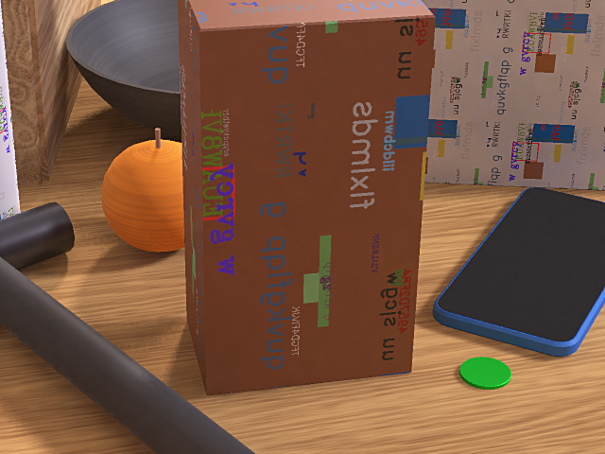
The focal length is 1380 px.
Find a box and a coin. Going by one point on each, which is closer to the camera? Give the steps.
Box: at (302, 186), depth ≈ 56.3 cm
Coin: at (485, 373), depth ≈ 61.9 cm
Comparison: 56.3 < 61.9
Closer to the camera: box
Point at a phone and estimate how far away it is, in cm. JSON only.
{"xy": [533, 275], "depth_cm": 68.2}
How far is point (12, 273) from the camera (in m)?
0.642
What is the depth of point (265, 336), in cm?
59.4
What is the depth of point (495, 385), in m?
0.611
